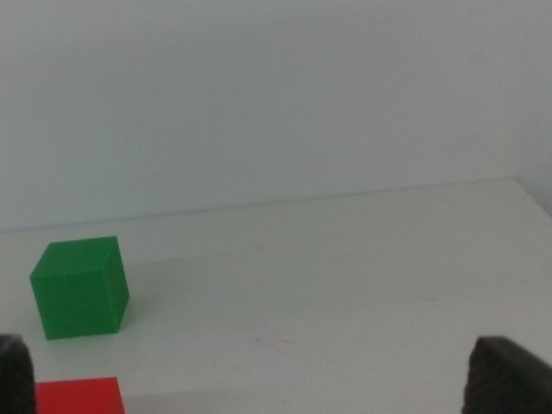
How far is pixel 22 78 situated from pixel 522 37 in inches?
16.77

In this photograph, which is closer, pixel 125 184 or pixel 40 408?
pixel 40 408

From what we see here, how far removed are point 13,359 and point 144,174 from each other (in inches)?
22.03

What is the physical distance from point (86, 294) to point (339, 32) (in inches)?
11.93

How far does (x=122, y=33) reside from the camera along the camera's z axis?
0.595 m

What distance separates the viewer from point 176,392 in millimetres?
415

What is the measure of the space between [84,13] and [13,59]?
0.250 ft

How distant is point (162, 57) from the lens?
0.605 metres

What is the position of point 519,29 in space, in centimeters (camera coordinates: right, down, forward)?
(20.1, -14.8, 61.2)

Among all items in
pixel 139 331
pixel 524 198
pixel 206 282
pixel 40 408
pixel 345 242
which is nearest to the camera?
pixel 40 408

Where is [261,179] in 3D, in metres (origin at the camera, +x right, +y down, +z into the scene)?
(-0.013, -0.025, 0.659)

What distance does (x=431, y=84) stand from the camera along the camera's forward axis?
2.059 ft

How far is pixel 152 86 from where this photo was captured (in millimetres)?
616

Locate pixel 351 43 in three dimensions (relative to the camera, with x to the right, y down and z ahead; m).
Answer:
(0.064, -0.138, 0.609)

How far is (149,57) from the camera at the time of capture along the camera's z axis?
60.5 cm

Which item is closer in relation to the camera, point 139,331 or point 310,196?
point 139,331

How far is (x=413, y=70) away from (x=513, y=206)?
0.460 feet

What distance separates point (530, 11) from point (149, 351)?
0.412m

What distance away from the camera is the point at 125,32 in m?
0.595

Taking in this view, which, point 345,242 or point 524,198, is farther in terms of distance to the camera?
point 524,198

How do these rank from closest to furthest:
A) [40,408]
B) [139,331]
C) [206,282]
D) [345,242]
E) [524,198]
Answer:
1. [40,408]
2. [139,331]
3. [206,282]
4. [345,242]
5. [524,198]

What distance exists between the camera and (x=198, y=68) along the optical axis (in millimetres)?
611

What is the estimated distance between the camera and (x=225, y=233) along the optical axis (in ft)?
1.957
